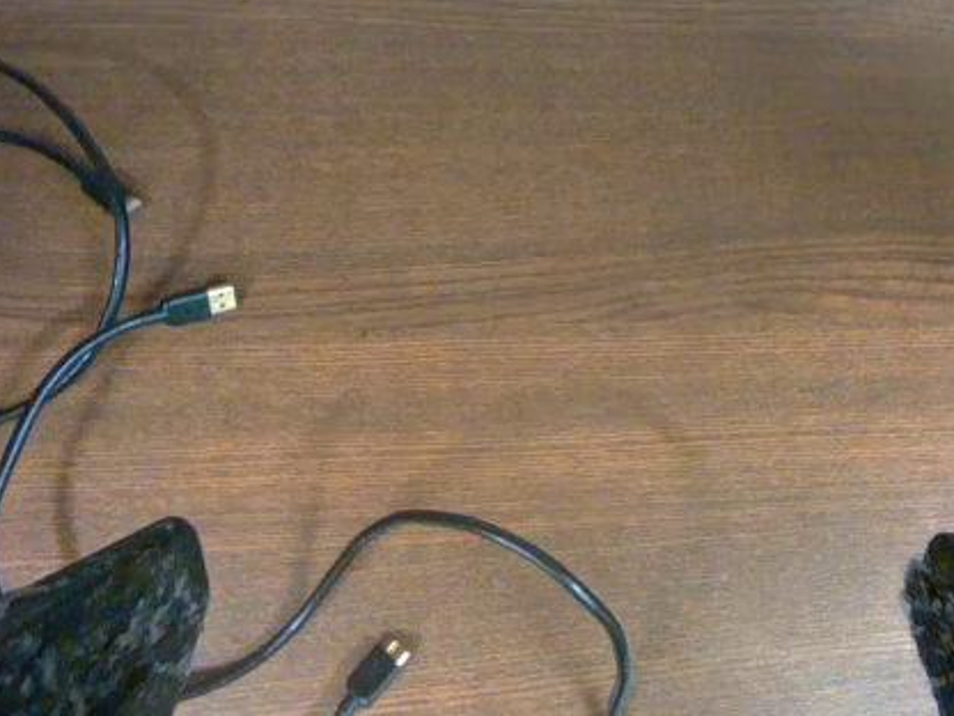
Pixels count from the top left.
fingertips—the small plug at (193, 306) distance in centimeters? A rough figure will do. Write numbers in words. Answer: thirty-one centimetres
